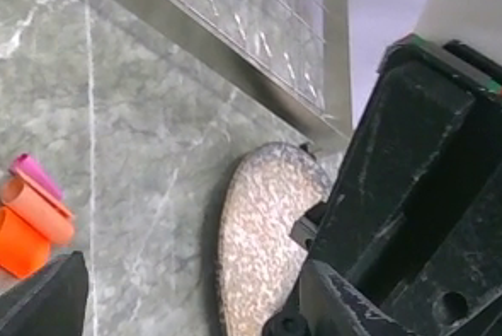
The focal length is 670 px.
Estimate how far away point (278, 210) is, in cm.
56.6
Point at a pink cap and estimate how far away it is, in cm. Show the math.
Location: (26, 168)
Edge pixels: (14, 159), (60, 188)
Size in pixels = sqrt((60 - 14)^2 + (188 - 159)^2) = 54 px
Physical size ≈ 3.0 cm
Depth = focal length * physical size / size in pixels = 670 * 3.0 / 54 = 37.2 cm
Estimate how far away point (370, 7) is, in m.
0.77
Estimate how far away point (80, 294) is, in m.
0.15
